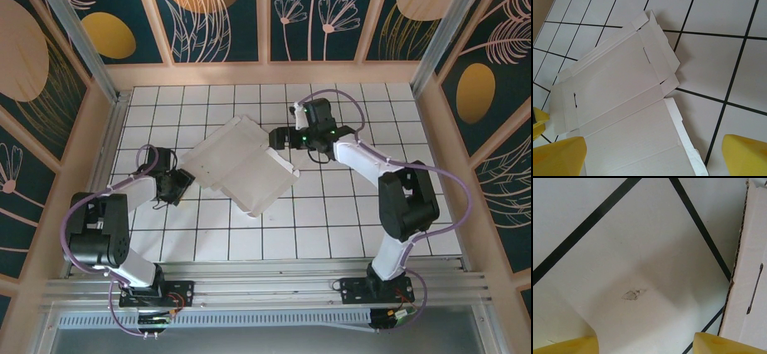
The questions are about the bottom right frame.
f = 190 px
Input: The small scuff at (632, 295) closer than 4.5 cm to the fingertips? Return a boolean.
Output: True
